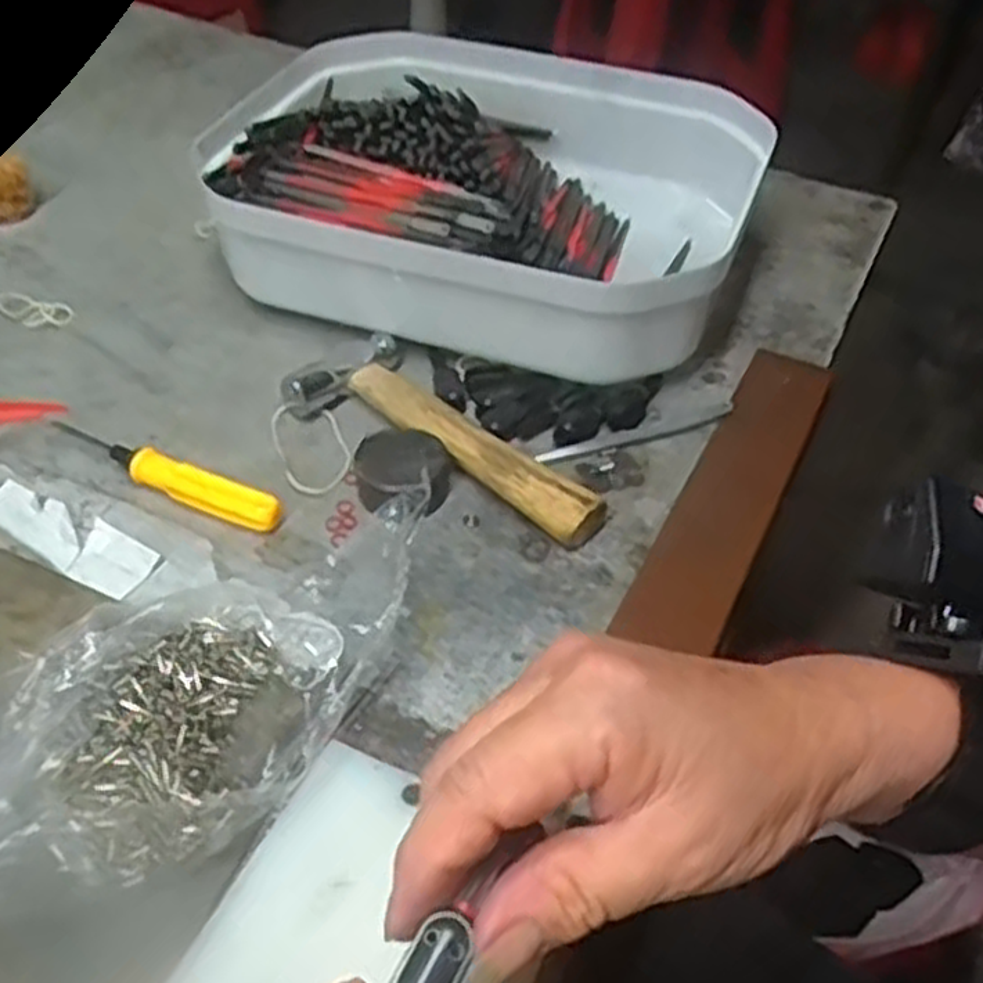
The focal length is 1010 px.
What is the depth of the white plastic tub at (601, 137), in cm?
54.1
